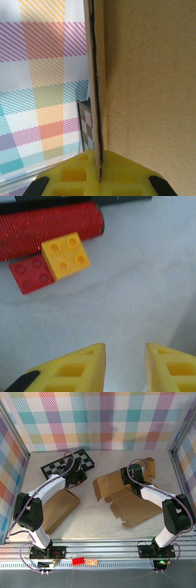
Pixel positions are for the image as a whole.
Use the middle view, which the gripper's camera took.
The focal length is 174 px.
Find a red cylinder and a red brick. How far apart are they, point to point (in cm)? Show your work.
Red cylinder: at (38, 231), depth: about 15.7 cm
Red brick: at (27, 274), depth: about 16.7 cm
Difference across the image: about 4.1 cm
Depth difference = 16.7 - 15.7 = 1.0 cm
Total distance = sqrt(difference across the image^2 + depth difference^2) = sqrt(4.1^2 + 1.0^2) = 4.2 cm
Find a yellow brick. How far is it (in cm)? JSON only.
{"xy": [66, 255], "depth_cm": 14.6}
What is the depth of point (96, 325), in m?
0.215
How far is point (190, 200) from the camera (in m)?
0.292
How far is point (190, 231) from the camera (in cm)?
28.9
